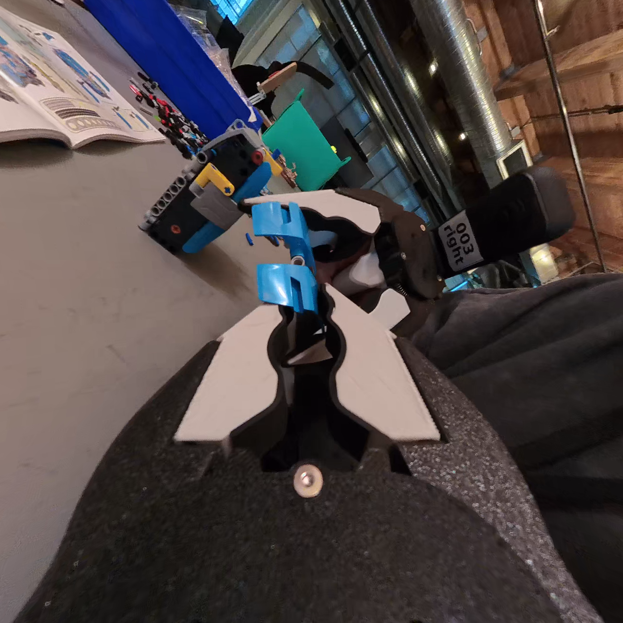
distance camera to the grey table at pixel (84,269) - 0.151 m
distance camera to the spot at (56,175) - 0.175 m
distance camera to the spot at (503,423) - 0.233 m
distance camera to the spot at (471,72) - 2.846 m
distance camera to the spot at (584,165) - 3.073 m
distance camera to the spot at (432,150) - 4.719 m
